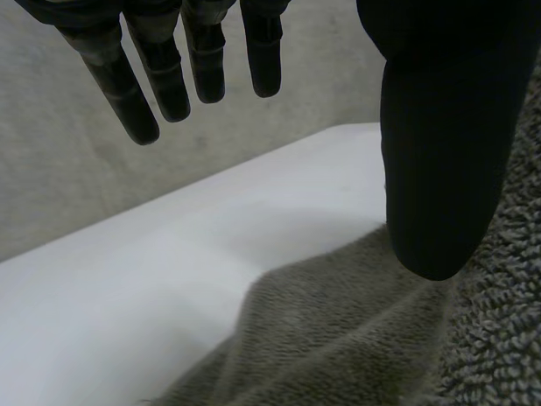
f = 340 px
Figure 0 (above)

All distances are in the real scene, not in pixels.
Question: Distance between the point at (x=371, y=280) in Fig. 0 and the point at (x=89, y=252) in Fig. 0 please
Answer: about 15.1 inches

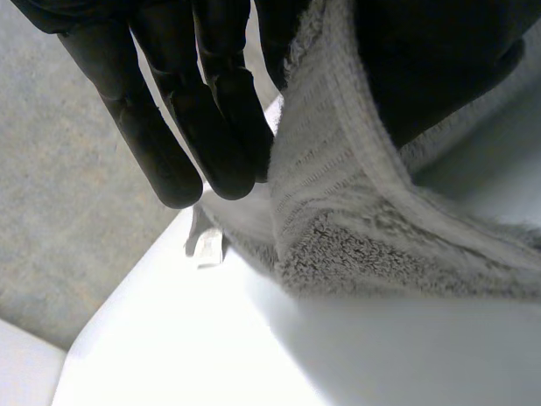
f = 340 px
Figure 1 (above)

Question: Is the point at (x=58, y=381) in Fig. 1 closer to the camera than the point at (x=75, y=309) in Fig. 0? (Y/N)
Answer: N

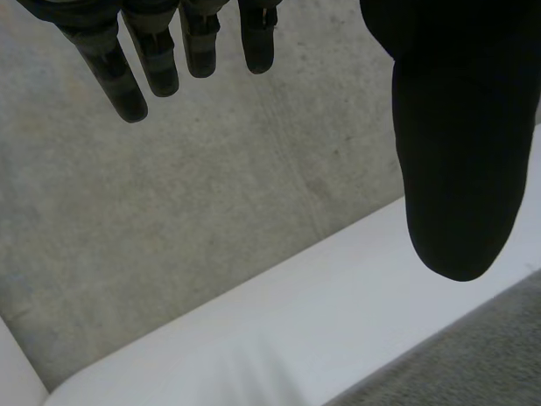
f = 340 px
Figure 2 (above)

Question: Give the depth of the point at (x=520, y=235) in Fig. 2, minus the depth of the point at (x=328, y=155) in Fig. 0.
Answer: -9.8 inches

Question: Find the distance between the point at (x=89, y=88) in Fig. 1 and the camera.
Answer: about 21.5 inches

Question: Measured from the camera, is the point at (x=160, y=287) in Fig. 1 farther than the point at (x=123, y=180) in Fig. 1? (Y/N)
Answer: N

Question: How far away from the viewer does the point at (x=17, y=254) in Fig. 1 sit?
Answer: about 21.2 inches

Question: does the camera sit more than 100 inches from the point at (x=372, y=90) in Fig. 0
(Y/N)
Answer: N

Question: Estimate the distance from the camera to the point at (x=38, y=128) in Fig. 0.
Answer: about 20.2 inches

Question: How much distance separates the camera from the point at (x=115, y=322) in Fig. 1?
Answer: about 18.9 inches

